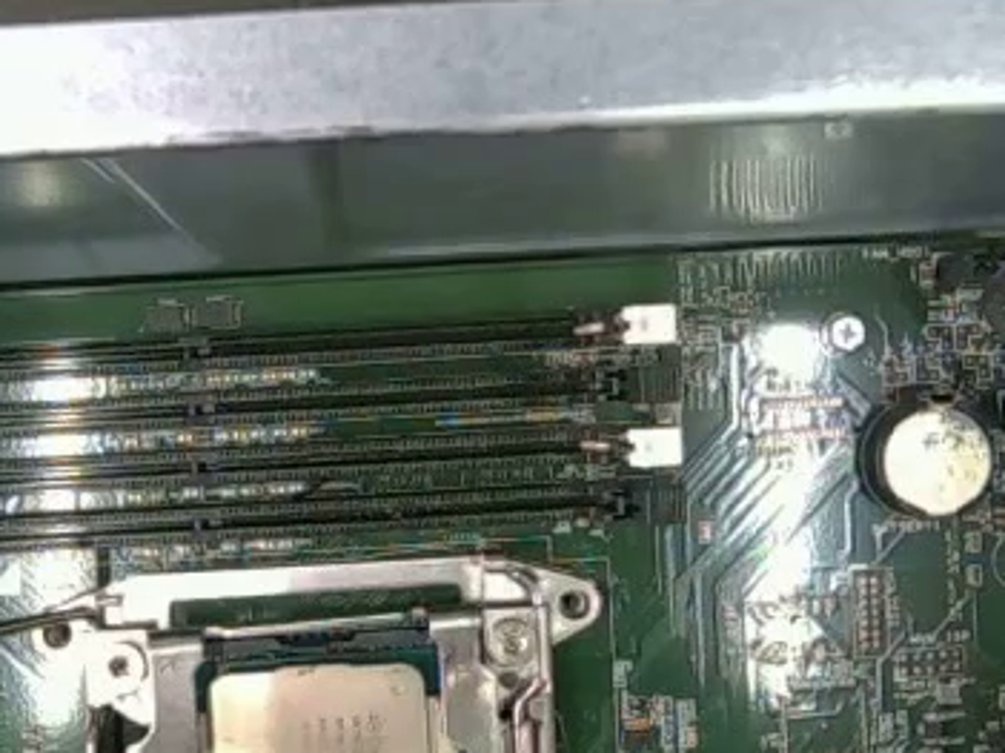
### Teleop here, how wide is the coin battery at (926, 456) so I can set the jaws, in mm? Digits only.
24

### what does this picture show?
it shows a green computer motherboard with memory slots, a processor in its socket and a round coin battery.

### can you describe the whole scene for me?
it's a close view of the inside of a computer, with a green circuit board below a shiny metal bar. long dark memory slots run across the left side, and a processor sits in a metal bracket at the bottom. a round silver coin battery is over on the right.

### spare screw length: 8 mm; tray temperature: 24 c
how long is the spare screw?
the spare screw is 8 mm long.

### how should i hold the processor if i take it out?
gently, by its edges

